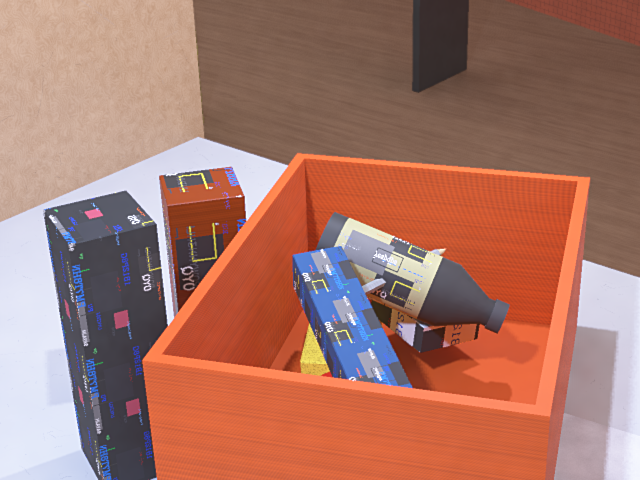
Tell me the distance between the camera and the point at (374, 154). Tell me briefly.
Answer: Depth: 367.3 centimetres.
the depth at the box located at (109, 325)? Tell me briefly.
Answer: Roughly 89.5 centimetres.
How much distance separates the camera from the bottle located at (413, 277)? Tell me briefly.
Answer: About 103.1 centimetres.
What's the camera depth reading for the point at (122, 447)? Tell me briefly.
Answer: About 94.9 centimetres.
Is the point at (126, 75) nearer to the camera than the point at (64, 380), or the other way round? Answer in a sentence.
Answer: The point at (64, 380) is nearer the lens.
